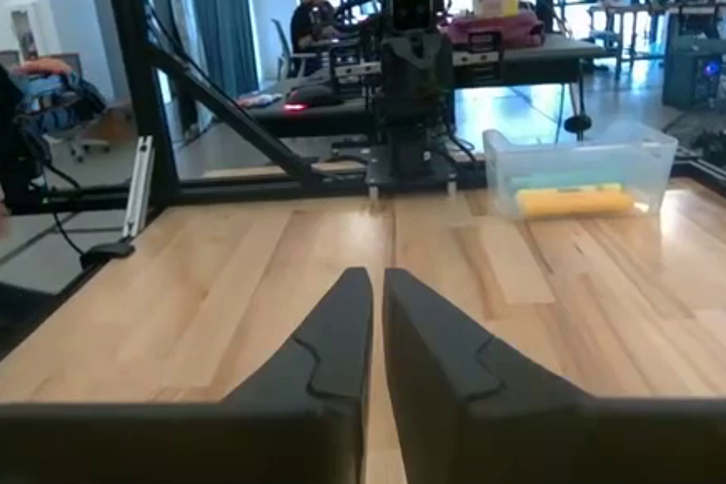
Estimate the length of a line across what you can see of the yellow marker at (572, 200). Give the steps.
Real size ~ 12.3 cm
Opposite edges: (518, 204), (631, 197)
Apparent size = sqrt((631 - 518)**2 + (204 - 197)**2) = 113 px
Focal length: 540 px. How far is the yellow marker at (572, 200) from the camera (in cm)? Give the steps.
Distance from the camera = focal length * real size / apparent size = 540 * 12.3 / 113 = 58.8 cm
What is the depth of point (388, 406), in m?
0.358
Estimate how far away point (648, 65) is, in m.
4.230
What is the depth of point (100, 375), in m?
0.422
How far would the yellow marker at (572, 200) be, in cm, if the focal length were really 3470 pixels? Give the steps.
Distance from the camera = focal length * real size / apparent size = 3470 * 12.3 / 113 = 377.7 cm
